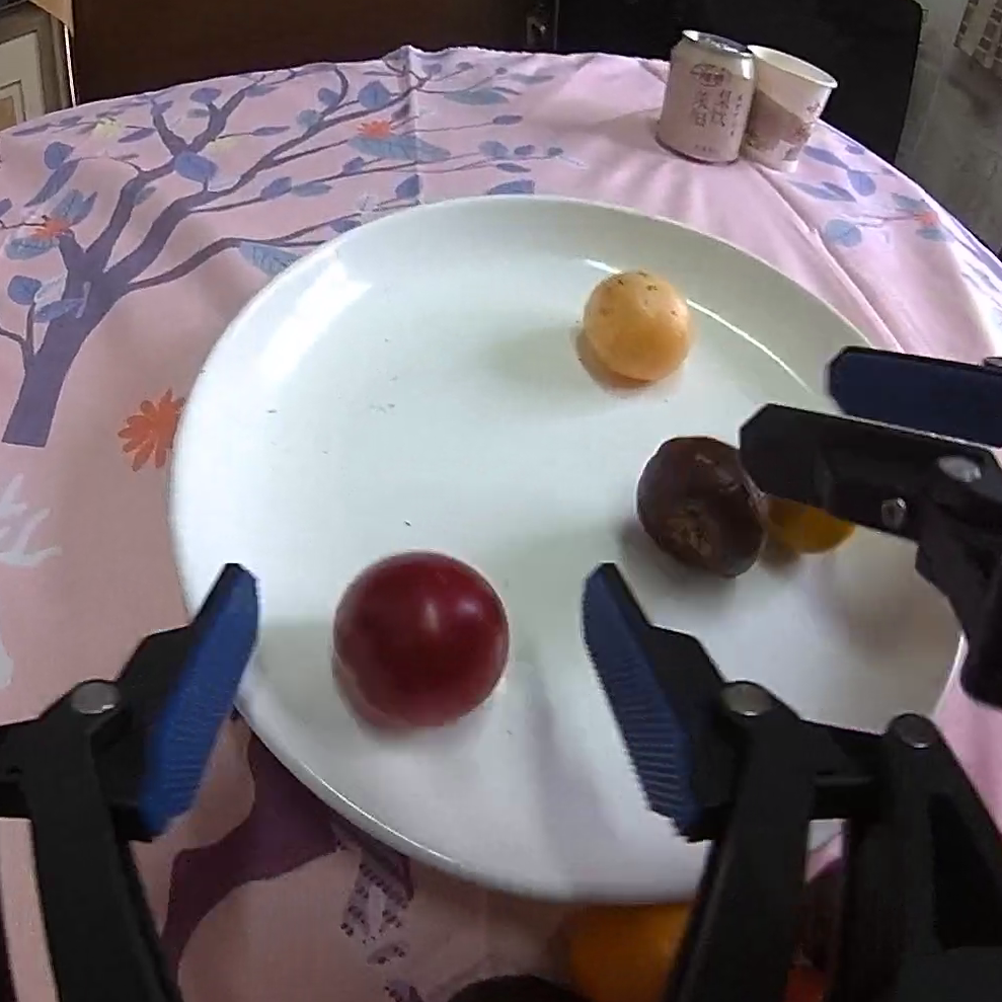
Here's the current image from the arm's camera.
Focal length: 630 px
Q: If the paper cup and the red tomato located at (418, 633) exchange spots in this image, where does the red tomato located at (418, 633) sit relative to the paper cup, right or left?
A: right
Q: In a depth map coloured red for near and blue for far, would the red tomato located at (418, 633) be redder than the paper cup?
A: yes
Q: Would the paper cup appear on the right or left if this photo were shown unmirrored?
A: right
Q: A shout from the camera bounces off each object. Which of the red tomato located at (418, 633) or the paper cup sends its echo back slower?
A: the paper cup
